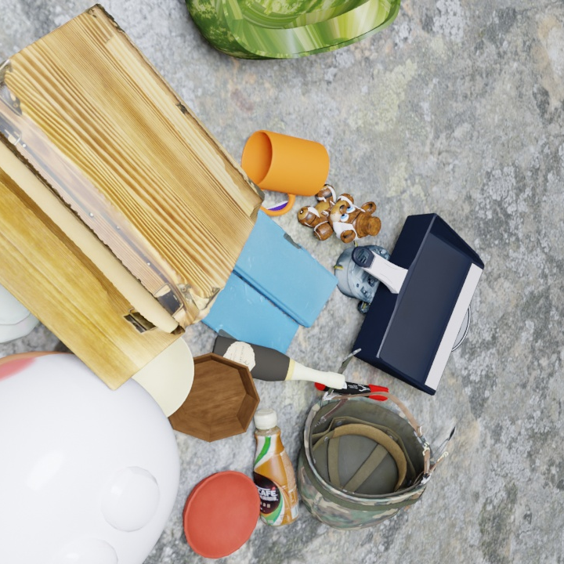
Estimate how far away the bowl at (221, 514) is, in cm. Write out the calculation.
Edges: (220, 471), (220, 558)
True span ≈ 12.1 cm
Apparent span = 558 − 471 = 87 px
Focal length ≈ 720 px
Distance from the camera = focal length × true span ÷ apparent span = 720 × 12.1 ÷ 87 = 100.1 cm
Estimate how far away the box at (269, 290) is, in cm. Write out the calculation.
Edges: (273, 220), (216, 331)
True span ≈ 17.5 cm
Apparent span = √((273 − 216)² + (331 − 220)²) = 125 px
Distance from the camera = focal length × true span ÷ apparent span = 720 × 17.5 ÷ 125 = 100.8 cm
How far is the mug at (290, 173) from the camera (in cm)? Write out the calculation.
Edges: (241, 166), (329, 166)
True span ≈ 12.2 cm
Apparent span = 329 − 241 = 88 px
Distance from the camera = focal length × true span ÷ apparent span = 720 × 12.2 ÷ 88 = 99.8 cm
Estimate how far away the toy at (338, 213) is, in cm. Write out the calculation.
Edges: (304, 206), (377, 234)
True span ≈ 11.3 cm
Apparent span = √((377 − 304)² + (234 − 206)²) = 78 px
Distance from the camera = focal length × true span ÷ apparent span = 720 × 11.3 ÷ 78 = 104.3 cm
